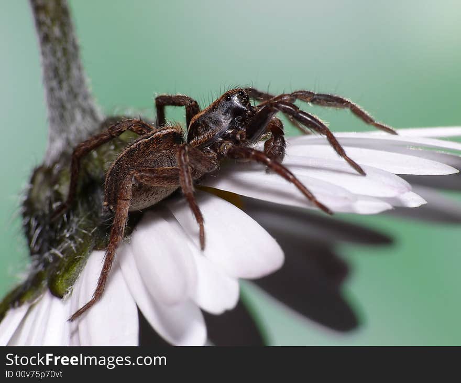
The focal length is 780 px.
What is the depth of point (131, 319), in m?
0.04
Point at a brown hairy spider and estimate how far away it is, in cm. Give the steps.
Location: (199, 153)
Edges: (55, 211), (343, 98)
Apparent size = sqrt((343 - 55)^2 + (211 - 98)^2) = 309 px
True size: about 1.6 cm
Distance = focal length * true size / apparent size = 780 * 1.6 / 309 = 4.0 cm
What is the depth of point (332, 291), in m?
0.04
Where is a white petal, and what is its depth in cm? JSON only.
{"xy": [288, 191], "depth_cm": 3.8}
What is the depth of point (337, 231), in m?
0.04
